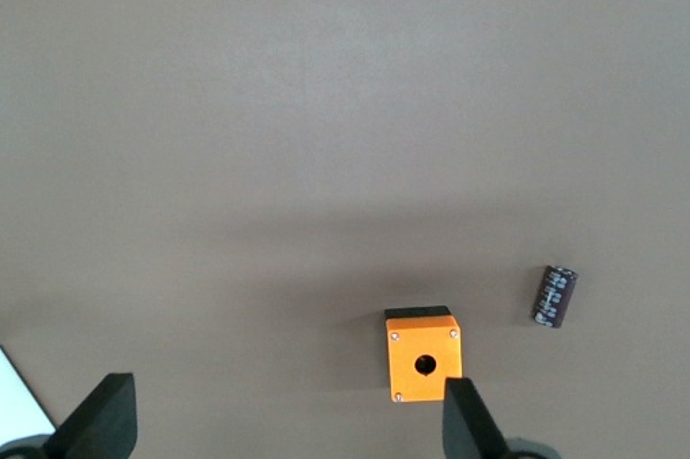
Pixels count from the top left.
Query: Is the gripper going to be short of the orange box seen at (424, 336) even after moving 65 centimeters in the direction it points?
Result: nope
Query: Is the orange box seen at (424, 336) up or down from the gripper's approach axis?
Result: down
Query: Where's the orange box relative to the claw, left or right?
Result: right
